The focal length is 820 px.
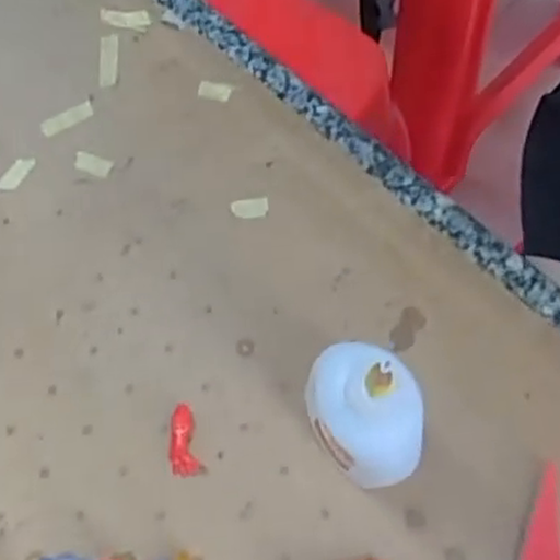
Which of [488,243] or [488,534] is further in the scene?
[488,243]

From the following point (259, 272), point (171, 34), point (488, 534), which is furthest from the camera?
point (171, 34)

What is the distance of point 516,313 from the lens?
31.6cm

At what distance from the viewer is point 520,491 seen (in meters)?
0.29

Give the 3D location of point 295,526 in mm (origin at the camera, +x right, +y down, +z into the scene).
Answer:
(6, 82, 296)

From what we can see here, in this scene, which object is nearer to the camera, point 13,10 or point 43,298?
point 43,298

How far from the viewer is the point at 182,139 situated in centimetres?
33.4

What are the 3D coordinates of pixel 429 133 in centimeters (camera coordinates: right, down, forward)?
(18.4, -18.0, 99.4)

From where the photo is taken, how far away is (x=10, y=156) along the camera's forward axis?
0.34m

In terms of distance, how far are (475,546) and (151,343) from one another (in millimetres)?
132

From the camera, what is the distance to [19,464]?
30.9 cm

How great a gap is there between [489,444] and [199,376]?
105mm

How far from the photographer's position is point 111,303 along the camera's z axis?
0.32 meters

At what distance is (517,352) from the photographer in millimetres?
310

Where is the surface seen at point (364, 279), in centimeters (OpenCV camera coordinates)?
(3.3, -0.1, 31.7)

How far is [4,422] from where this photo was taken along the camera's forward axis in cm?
31.1

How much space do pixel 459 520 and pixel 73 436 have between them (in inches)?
5.44

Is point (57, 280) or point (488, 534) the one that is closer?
point (488, 534)

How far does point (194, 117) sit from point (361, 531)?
0.17 metres

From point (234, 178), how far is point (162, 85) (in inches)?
2.11

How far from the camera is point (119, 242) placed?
1.069 feet

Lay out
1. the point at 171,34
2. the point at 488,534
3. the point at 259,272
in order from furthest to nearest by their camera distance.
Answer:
1. the point at 171,34
2. the point at 259,272
3. the point at 488,534

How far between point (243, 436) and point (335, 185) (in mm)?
104
